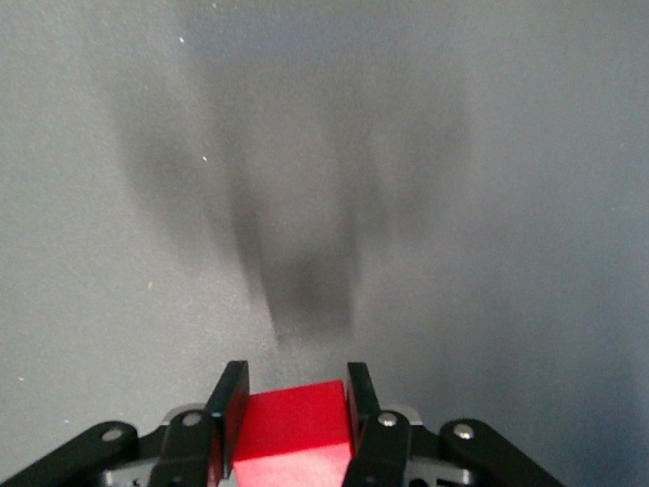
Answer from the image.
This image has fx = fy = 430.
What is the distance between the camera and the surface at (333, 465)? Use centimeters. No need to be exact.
13cm.
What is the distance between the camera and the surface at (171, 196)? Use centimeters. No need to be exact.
18cm.
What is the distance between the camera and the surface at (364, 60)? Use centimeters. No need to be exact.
17cm.
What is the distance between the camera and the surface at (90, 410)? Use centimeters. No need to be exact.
19cm.
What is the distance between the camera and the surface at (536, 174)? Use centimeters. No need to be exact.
20cm.
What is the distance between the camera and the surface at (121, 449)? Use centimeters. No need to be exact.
10cm.
